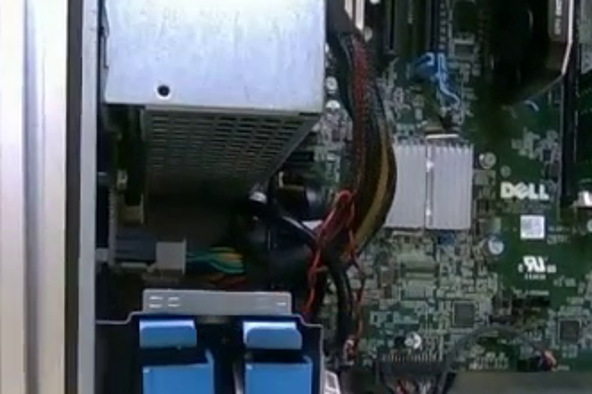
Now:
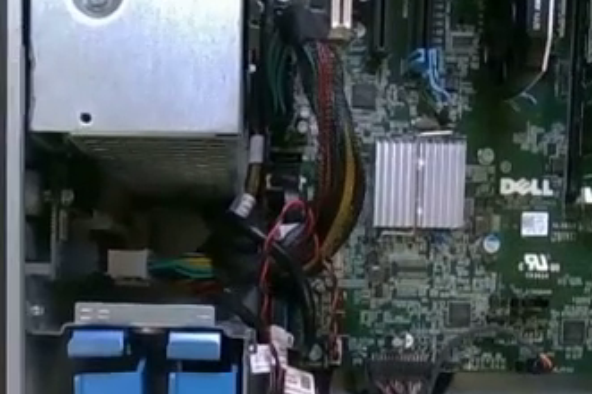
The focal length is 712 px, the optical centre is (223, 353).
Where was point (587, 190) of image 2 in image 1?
[585, 194]
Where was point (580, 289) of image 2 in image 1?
[574, 289]
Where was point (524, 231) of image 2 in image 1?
[523, 234]
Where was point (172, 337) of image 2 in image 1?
[247, 326]
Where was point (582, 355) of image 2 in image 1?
[577, 353]
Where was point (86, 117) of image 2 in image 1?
[164, 90]
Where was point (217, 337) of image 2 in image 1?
[294, 326]
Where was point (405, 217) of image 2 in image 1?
[414, 218]
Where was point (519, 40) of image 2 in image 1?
[538, 44]
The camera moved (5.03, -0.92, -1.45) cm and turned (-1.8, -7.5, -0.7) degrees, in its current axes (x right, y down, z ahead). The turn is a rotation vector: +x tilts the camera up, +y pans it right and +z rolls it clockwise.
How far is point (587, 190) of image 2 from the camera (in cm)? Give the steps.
Same point in image 1: (585, 194)
Lens distortion: small
Without the rotation = (585, 194) rotated by (1.8, 7.5, 0.7) degrees = (717, 162)
Shift in x = 717 - 587 = 130 px
Pixels from centre = 717 - 223 = 494 px
Depth = (focal length × move right - pixels from centre × move ahead) / shift = (712 × 5.03 - 494 × (-1.45)) / 130 = (3581.36 - (-716.3)) / 130 = 4297.66 / 130 = 33.1 cm
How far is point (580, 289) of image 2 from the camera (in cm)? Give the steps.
Same point in image 1: (574, 289)
Lens distortion: small
Without the rotation = (574, 289) rotated by (1.8, 7.5, 0.7) degrees = (701, 266)
Shift in x = 701 - 580 = 121 px
Pixels from centre = 701 - 223 = 478 px
Depth = (focal length × move right - pixels from centre × move ahead) / shift = (712 × 5.03 - 478 × (-1.45)) / 121 = (3581.36 - (-693.1)) / 121 = 4274.46 / 121 = 35.3 cm
